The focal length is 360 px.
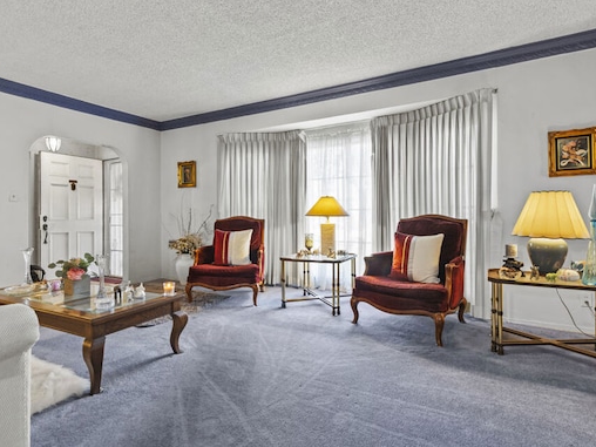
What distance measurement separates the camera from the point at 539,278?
9.04 feet

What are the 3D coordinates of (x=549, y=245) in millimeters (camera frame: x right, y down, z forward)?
(1900, 167, 2807)

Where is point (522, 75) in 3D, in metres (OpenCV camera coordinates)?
(2.16, -1.43, 3.55)

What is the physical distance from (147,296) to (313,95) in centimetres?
323

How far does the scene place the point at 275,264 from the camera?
5.30m

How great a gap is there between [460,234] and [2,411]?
344 centimetres

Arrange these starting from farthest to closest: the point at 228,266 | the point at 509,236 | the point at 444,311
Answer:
the point at 228,266 → the point at 509,236 → the point at 444,311

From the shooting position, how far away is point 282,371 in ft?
8.18

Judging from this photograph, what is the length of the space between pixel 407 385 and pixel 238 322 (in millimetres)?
1779

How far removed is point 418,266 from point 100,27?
346cm

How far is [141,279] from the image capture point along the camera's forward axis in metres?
5.78

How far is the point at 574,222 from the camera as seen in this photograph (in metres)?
2.62

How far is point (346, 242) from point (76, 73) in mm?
3782

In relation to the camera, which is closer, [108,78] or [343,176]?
[108,78]

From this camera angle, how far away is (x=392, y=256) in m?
3.79

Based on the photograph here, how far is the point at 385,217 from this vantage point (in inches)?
177

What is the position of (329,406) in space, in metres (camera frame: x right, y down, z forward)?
(0.17, 1.02, 2.05)

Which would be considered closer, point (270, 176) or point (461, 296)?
point (461, 296)

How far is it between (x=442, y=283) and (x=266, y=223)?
2691 mm

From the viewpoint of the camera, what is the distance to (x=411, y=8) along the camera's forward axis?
278cm

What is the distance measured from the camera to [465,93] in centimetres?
382

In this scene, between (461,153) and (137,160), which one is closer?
(461,153)

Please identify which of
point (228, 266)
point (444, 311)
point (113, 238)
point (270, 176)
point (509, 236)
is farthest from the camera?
point (113, 238)
